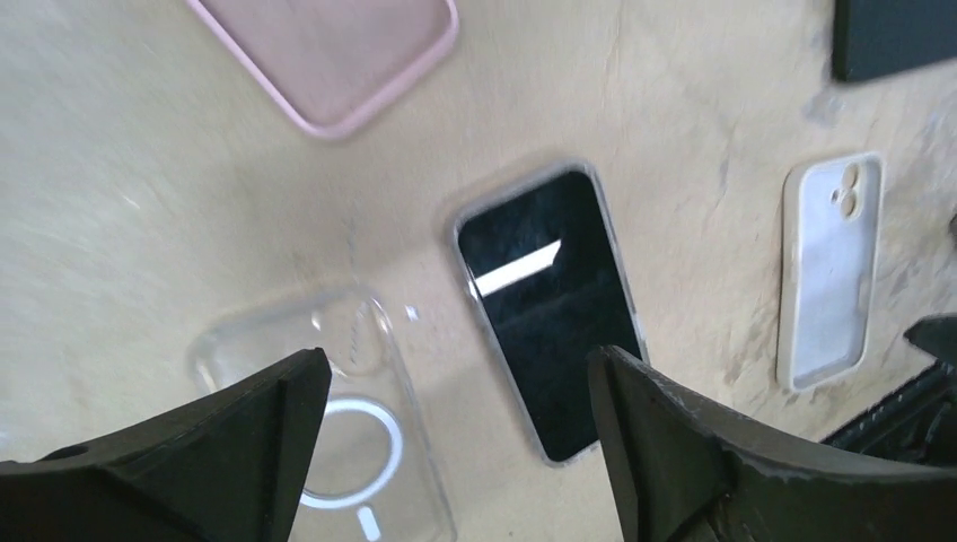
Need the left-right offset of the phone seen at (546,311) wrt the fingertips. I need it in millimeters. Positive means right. 36
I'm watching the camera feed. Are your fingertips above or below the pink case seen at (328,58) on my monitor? below
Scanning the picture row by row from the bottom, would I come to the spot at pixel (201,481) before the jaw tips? yes
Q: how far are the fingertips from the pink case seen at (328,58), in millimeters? 119
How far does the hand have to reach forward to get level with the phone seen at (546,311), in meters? 0.061
